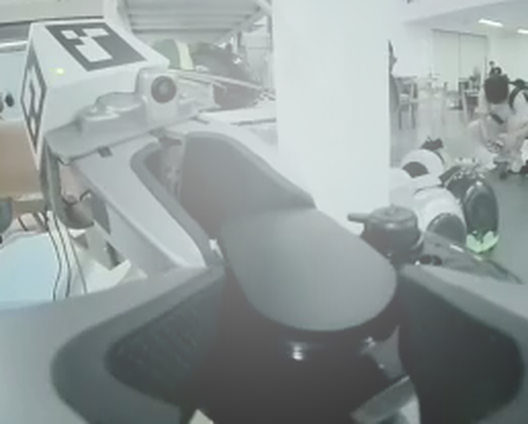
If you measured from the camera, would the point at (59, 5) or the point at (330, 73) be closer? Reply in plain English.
That would be the point at (330, 73).
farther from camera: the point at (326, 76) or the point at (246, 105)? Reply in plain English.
the point at (246, 105)
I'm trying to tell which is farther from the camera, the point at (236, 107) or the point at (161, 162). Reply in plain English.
The point at (236, 107), by depth.
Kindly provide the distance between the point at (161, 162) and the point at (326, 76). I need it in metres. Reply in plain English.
approx 0.621 metres
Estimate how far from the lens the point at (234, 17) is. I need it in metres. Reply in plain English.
It's roughly 1.266 metres from the lens.
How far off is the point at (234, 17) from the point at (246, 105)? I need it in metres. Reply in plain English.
They're about 0.618 metres apart.
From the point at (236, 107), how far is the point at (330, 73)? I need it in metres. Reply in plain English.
That's roughly 0.391 metres.
